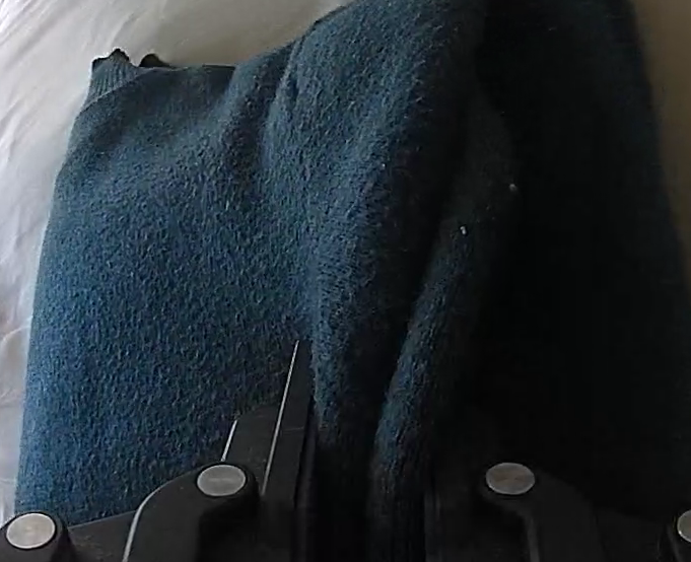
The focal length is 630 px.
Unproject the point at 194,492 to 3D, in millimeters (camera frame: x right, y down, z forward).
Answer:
(-19, 27, 76)

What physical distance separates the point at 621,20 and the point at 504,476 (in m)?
0.130

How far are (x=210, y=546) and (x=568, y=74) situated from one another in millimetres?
131

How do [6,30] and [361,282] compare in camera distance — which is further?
[6,30]

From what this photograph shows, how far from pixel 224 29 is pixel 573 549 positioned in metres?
0.284

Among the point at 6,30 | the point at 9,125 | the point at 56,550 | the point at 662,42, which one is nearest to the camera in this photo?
the point at 56,550

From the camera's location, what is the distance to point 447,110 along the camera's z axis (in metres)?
0.121

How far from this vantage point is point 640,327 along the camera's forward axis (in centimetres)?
12.4

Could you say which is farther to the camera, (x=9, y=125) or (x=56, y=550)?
(x=9, y=125)

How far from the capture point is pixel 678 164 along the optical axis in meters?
0.146

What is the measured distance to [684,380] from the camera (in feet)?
0.389

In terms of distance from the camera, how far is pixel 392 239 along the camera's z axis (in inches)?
4.39

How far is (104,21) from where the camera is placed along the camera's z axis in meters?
0.414

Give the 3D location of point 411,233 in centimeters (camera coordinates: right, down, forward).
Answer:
(1.2, -0.8, 11.2)

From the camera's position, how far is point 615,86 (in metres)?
0.137

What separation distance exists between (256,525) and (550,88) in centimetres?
12.0

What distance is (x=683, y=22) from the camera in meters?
0.149

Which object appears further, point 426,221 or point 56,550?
point 426,221

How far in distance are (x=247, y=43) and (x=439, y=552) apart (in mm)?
252

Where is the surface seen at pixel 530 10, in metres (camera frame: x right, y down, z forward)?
(0.049, -0.071, 0.151)

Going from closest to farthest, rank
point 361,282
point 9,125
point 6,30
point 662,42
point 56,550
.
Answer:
point 56,550, point 361,282, point 662,42, point 9,125, point 6,30

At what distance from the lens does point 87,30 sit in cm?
43.4

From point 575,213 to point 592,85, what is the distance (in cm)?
3.4
